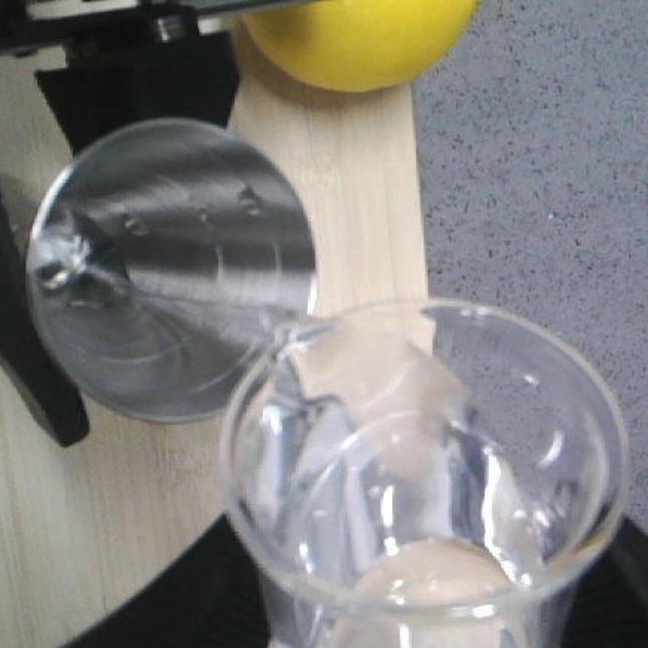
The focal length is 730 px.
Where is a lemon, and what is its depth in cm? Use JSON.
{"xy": [347, 45], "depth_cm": 20.6}
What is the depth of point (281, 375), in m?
0.103
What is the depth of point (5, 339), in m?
0.129
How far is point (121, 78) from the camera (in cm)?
12.9
